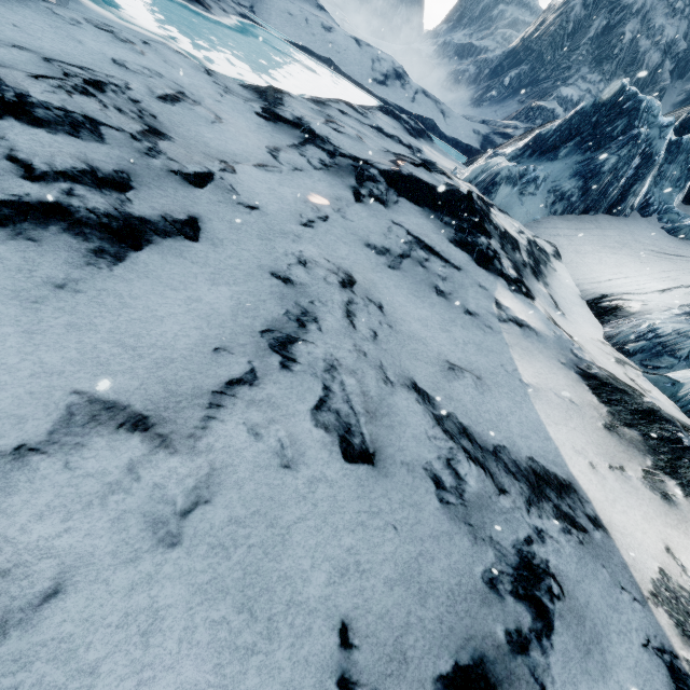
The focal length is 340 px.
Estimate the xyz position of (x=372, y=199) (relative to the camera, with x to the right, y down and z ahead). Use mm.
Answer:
(730, -3848, 9156)

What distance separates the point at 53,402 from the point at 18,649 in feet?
5.40

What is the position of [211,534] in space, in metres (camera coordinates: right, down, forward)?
(-1.03, 1.47, 2.68)

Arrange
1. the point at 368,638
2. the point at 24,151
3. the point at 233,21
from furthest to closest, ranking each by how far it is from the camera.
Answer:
the point at 233,21
the point at 24,151
the point at 368,638

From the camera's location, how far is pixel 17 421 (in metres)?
2.66

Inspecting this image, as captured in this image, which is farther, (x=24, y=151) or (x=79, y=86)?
(x=79, y=86)

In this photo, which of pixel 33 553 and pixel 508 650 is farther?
pixel 508 650

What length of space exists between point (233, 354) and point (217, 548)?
79.6 inches

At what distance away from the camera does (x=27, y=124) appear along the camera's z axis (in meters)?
4.52

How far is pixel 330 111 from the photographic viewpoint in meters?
14.5

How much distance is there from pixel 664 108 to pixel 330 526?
72302mm

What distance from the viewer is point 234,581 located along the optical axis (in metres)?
2.56

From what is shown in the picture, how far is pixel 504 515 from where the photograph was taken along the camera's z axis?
3.81 metres

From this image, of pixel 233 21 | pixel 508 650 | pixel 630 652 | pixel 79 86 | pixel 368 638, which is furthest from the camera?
pixel 233 21

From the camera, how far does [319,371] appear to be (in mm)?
4242

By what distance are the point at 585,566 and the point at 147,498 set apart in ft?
14.4

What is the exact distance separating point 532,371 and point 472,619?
17.3ft

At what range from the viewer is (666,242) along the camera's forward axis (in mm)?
17109

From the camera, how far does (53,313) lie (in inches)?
134

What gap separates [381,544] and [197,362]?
2596mm

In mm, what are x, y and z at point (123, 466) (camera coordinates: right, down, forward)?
(-1742, 954, 2713)

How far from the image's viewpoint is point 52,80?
17.4 feet
